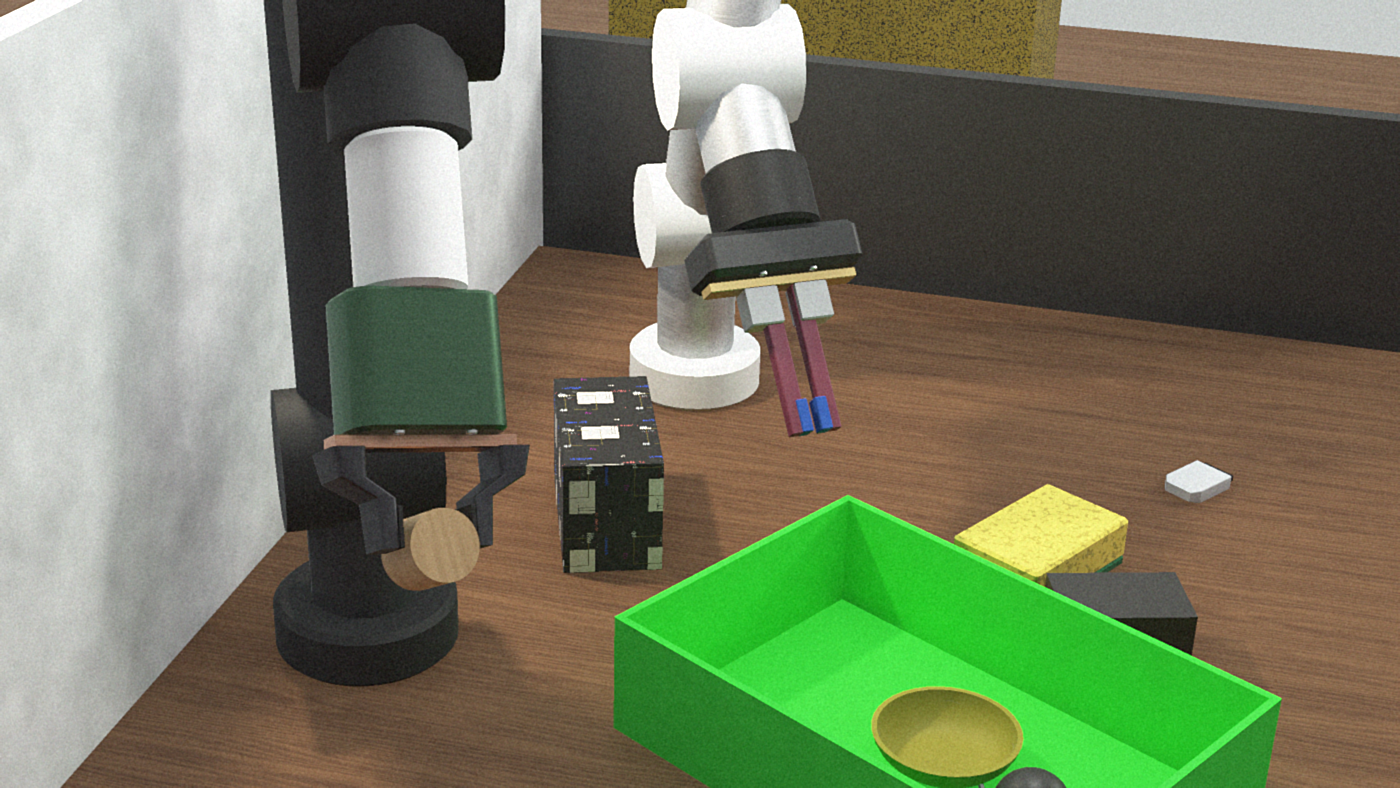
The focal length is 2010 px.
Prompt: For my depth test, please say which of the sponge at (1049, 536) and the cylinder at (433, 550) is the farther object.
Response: The sponge

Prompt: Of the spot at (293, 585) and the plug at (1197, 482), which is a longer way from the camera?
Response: The plug at (1197, 482)

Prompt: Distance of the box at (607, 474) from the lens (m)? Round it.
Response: Around 1.3 metres

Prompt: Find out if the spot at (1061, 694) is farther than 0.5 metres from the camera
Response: Yes

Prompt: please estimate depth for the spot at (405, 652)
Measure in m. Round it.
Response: Around 1.2 metres

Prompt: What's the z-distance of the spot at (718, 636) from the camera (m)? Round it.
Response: Around 1.2 metres

